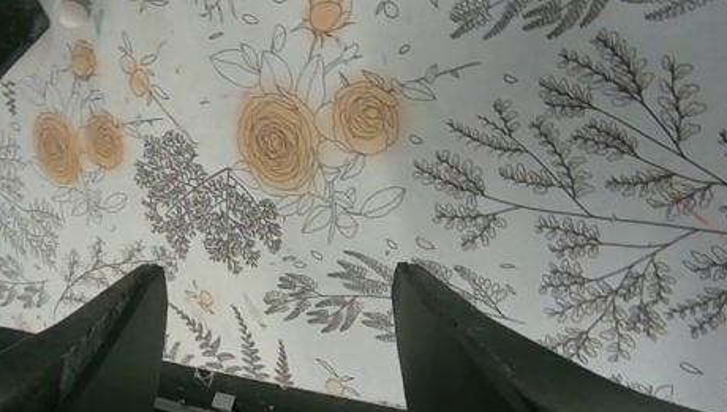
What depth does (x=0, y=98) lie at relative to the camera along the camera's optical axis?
35.2 cm

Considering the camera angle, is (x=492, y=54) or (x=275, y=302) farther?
(x=275, y=302)

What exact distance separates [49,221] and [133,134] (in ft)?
0.323

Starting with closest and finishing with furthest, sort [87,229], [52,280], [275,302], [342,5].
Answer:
[342,5]
[275,302]
[87,229]
[52,280]

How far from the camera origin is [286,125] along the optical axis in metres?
0.257

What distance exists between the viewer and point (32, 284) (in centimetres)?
39.0

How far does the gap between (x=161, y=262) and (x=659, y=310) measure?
0.212 metres

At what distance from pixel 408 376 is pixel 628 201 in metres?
0.104

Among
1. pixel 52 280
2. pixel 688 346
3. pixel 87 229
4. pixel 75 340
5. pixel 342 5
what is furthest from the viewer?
pixel 52 280

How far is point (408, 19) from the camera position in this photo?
0.722 feet

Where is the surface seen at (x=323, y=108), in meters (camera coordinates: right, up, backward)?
(-0.015, 0.035, -0.246)

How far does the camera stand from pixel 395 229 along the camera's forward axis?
0.808 ft

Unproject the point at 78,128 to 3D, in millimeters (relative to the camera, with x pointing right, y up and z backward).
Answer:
(-142, 38, -324)

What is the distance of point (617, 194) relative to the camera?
204mm

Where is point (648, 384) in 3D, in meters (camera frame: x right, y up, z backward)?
(0.084, -0.053, -0.216)

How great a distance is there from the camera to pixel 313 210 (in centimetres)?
26.2

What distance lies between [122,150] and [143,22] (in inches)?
2.50

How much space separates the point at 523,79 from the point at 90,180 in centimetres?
22.3

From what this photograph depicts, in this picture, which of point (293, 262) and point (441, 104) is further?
point (293, 262)

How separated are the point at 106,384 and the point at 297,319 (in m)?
0.187

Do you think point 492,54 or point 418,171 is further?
point 418,171

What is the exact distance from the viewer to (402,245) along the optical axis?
246 mm

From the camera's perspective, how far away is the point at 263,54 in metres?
0.253
